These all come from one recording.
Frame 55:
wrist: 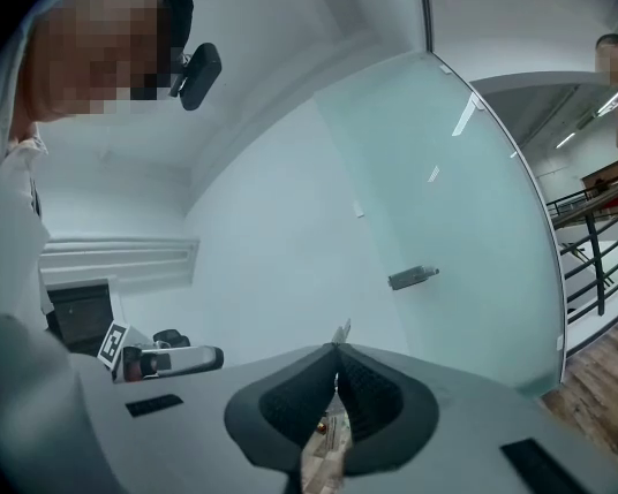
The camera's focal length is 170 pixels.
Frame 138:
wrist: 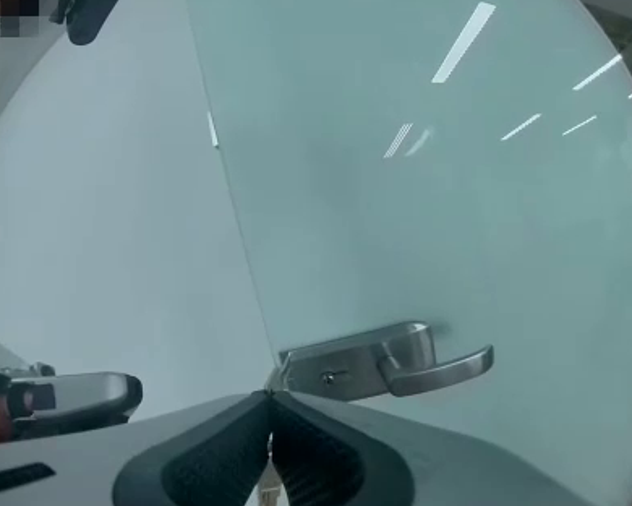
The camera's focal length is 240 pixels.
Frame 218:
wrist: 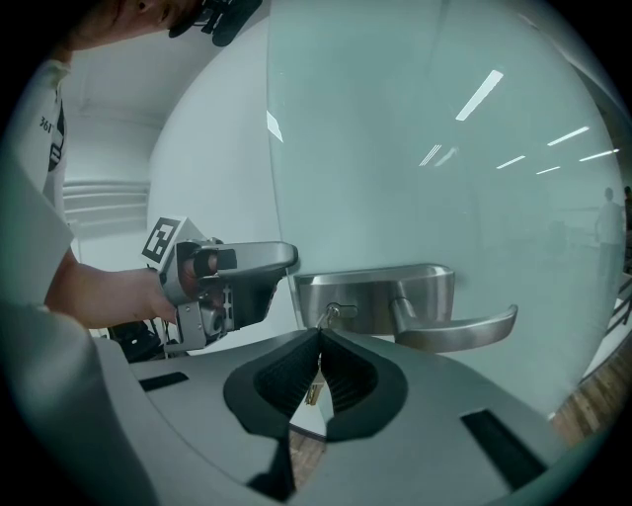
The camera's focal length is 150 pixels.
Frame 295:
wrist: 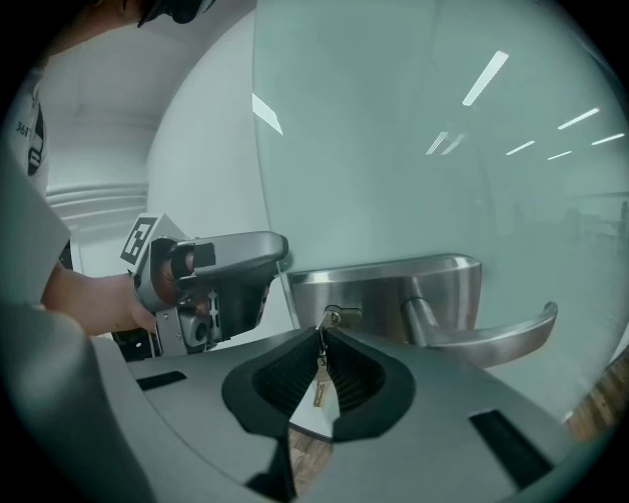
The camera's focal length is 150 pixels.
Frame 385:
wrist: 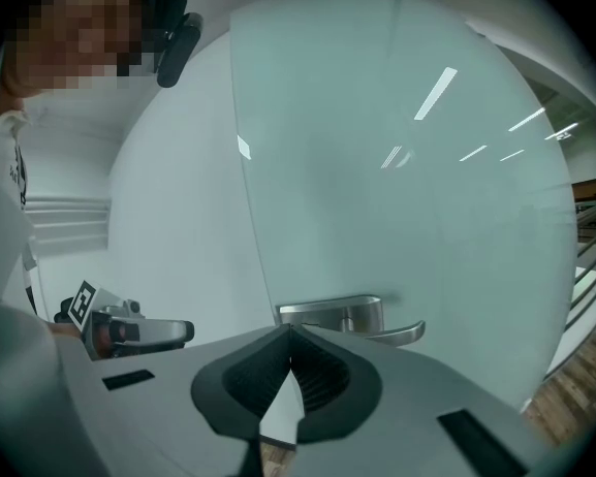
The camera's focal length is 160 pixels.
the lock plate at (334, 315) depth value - 23.1 cm
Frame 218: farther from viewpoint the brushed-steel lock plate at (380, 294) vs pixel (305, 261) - Pixel (305, 261)
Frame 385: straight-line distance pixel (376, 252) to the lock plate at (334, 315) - 12.6 cm
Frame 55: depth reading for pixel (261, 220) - 133.3 cm
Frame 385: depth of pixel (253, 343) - 7.0 cm
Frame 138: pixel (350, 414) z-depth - 7.7 cm
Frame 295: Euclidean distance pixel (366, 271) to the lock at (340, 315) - 4.9 cm
